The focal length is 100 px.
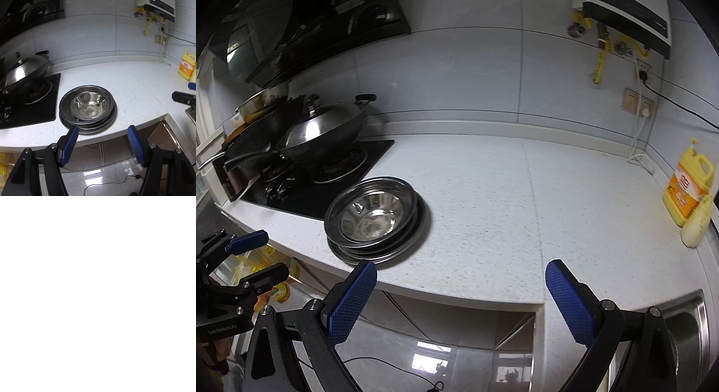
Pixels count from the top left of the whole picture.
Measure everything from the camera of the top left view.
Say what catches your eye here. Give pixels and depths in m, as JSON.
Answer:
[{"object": "black stove", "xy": [26, 111], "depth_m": 0.359}, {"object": "steel bowl", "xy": [89, 105], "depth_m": 0.359}, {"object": "lidded wok", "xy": [24, 73], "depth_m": 0.302}]

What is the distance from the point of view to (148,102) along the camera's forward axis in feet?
1.218

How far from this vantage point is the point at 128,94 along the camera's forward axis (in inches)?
16.37

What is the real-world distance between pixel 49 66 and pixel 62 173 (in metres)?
1.038

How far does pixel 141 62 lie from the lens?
2.450 ft

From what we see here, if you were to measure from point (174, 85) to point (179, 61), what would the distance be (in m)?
0.416

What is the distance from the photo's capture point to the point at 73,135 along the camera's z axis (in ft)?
0.324

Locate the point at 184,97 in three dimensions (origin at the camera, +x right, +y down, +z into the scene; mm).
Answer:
(136, -2, 108)

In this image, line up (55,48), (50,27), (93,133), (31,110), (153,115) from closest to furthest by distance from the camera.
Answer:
1. (93,133)
2. (153,115)
3. (31,110)
4. (50,27)
5. (55,48)

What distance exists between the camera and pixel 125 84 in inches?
18.86

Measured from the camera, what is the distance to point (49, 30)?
47.0cm

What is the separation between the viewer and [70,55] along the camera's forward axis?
635mm

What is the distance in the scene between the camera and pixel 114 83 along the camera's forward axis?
486 mm

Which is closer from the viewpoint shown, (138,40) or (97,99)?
(97,99)

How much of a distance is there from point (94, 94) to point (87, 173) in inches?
35.04

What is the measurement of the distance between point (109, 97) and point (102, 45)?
1.596 ft

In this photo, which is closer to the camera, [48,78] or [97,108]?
[97,108]

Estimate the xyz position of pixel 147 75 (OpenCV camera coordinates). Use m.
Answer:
(0.321, -0.149, 0.558)
